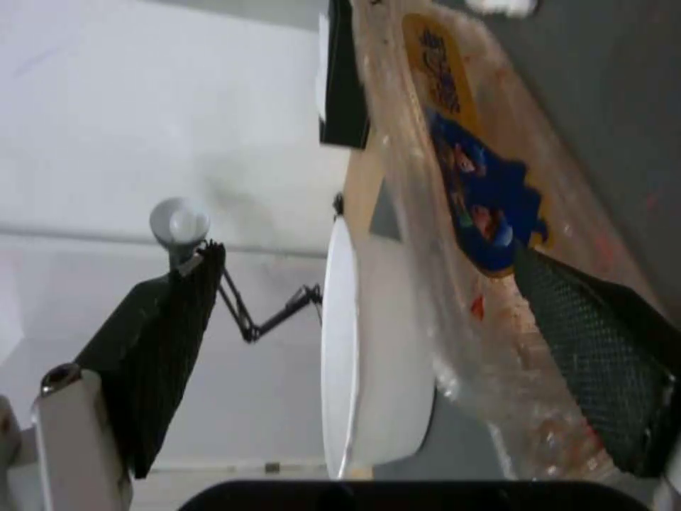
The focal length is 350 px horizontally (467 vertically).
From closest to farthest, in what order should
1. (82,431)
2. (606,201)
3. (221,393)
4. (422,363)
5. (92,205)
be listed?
(82,431), (606,201), (422,363), (92,205), (221,393)

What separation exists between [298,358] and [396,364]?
948mm

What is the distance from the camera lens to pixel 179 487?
98.7cm

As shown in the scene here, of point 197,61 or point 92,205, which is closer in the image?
point 197,61

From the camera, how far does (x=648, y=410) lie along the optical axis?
2.77 inches

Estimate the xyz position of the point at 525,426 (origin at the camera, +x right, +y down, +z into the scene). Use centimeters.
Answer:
(7.4, 5.2, 13.8)

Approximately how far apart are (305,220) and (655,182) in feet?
3.05

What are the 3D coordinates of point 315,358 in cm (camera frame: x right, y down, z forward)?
(-9.4, 28.2, 124.4)

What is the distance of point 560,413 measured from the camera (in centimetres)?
13.4

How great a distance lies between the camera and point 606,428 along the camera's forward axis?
0.267 feet

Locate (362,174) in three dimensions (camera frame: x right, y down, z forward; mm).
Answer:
(45, -129, 753)

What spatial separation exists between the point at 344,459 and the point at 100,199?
36.49 inches

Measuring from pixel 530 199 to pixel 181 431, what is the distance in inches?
44.16

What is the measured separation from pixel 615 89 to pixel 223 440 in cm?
113.0

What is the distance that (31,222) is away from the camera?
3.157 feet

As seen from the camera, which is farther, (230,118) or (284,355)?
(284,355)

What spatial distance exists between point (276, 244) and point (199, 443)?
508mm

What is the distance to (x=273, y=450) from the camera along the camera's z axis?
3.524ft

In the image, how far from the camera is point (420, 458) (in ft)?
1.20

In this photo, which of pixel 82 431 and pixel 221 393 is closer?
pixel 82 431

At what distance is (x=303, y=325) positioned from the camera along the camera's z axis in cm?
126.8

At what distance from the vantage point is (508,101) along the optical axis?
21.4cm

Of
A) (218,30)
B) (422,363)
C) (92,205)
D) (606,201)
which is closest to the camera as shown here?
(606,201)
